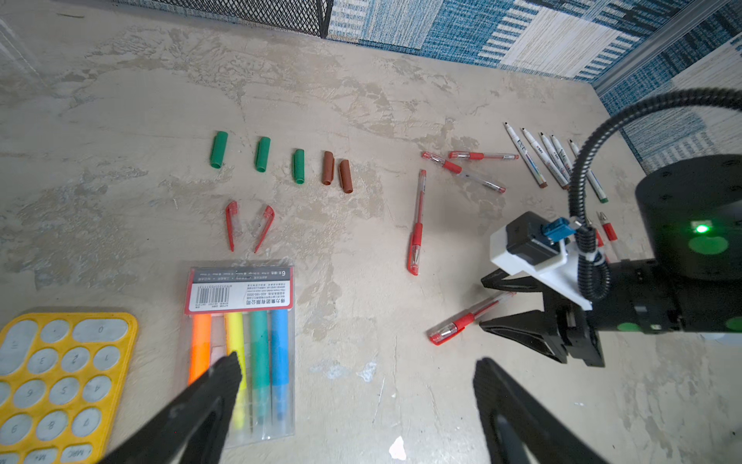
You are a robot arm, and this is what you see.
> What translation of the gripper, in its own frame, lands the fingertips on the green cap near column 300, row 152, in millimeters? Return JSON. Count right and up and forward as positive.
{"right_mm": -73, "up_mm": 18, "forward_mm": 265}
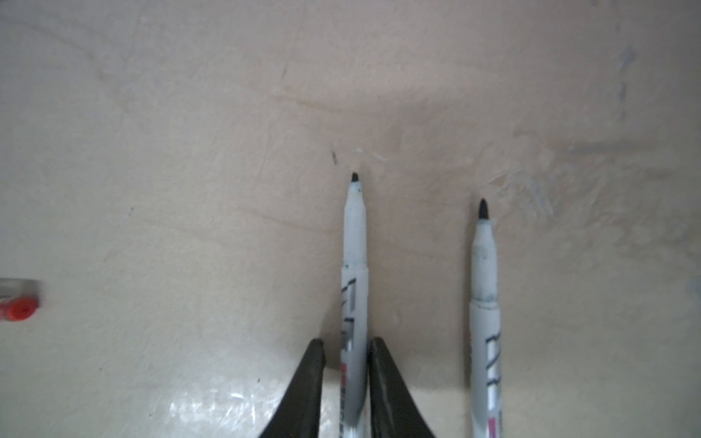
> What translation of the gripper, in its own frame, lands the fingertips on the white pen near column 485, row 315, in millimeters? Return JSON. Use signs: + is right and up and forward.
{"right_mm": 50, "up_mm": 18, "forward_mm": 3}
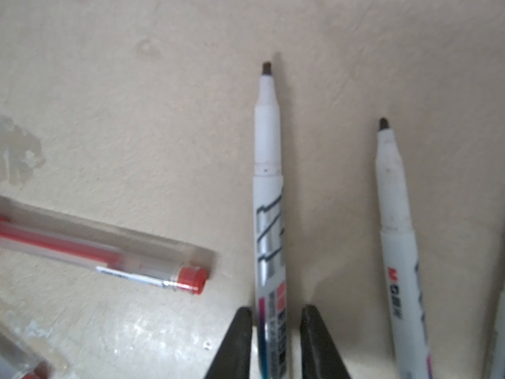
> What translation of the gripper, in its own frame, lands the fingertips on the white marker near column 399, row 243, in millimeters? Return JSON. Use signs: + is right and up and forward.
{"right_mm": 38, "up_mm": 30, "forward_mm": 6}
